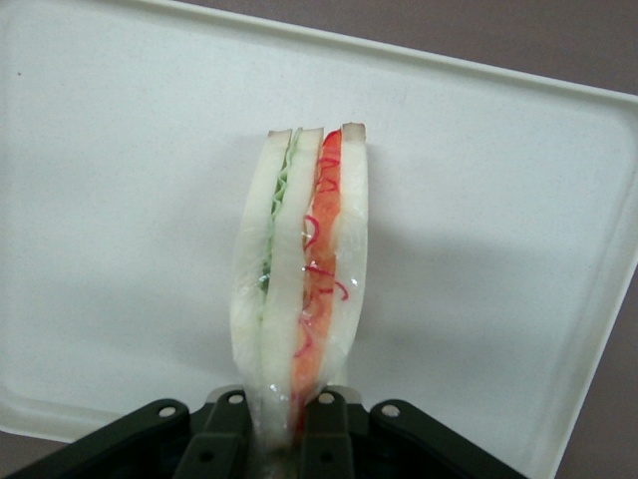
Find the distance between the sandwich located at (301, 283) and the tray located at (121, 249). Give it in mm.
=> approx 152 millimeters
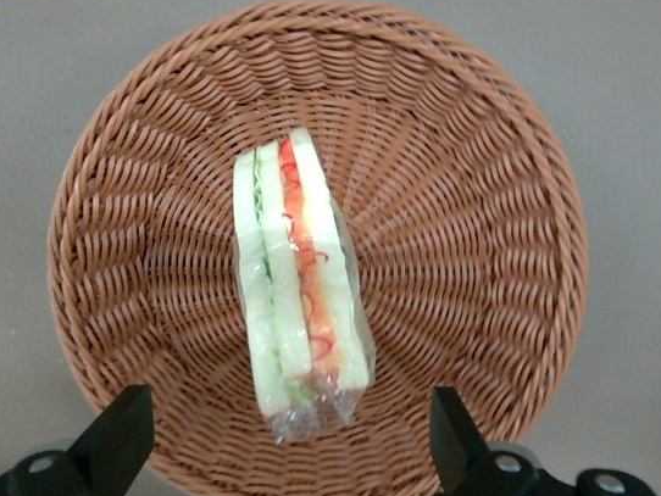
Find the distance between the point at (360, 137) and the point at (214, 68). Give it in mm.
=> approx 92 millimeters
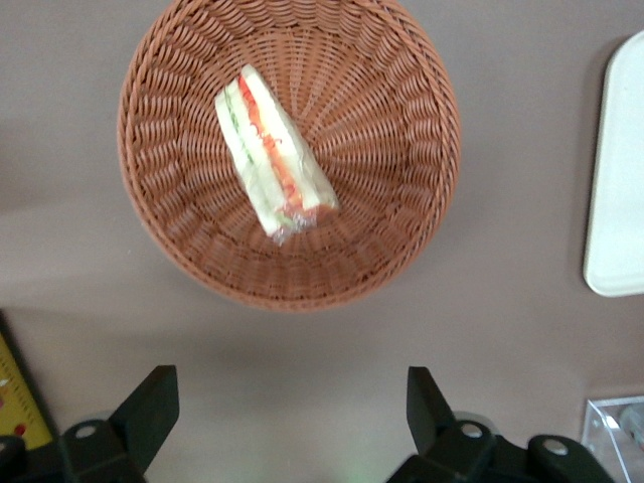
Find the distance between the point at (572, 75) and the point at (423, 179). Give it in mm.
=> approx 170 millimeters
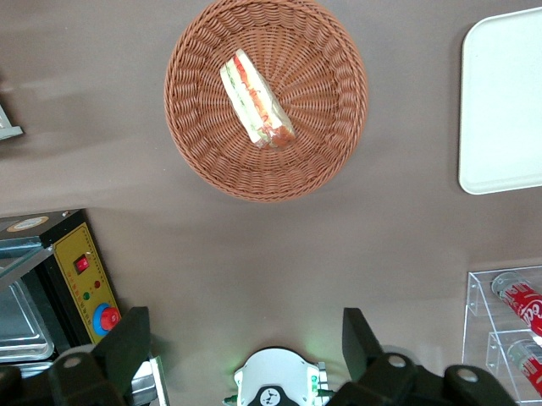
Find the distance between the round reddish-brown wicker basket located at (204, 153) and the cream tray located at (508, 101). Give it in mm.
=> approx 480 millimeters
